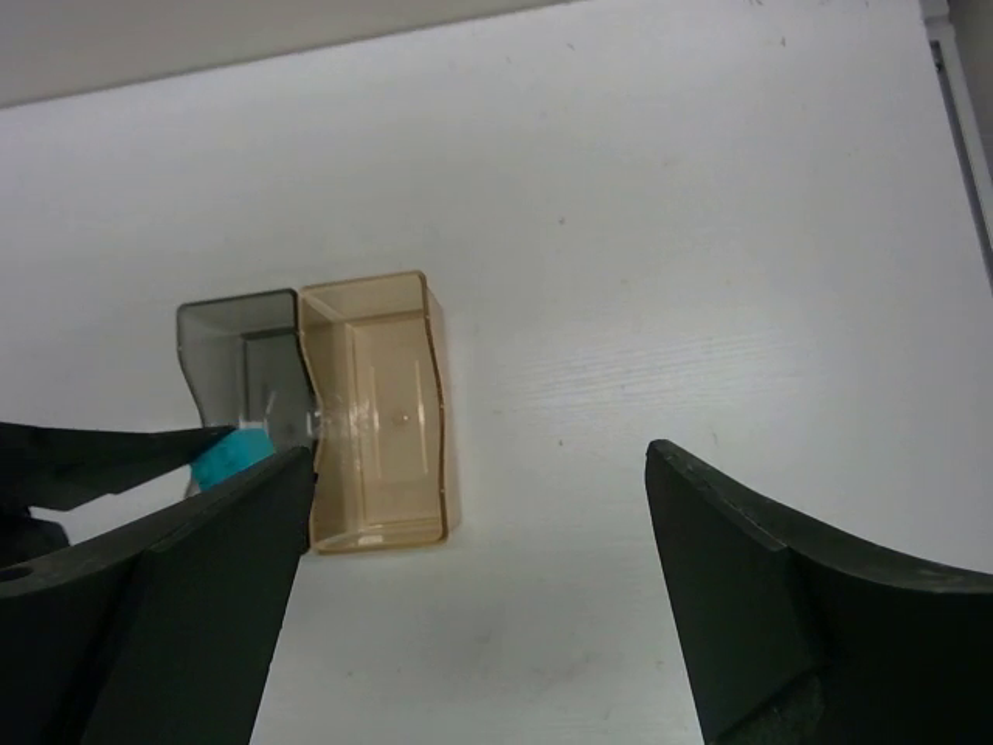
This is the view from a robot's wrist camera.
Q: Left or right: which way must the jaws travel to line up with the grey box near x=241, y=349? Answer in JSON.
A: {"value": "left"}
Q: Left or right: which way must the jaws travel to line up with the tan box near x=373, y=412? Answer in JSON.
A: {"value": "left"}
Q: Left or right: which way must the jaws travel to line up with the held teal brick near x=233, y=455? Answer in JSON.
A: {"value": "left"}
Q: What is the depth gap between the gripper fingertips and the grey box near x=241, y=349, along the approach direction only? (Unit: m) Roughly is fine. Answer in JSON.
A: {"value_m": 0.22}
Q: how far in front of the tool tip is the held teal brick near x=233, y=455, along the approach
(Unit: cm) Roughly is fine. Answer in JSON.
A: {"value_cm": 7}
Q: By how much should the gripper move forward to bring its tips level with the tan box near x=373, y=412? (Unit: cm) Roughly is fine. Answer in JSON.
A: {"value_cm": 17}
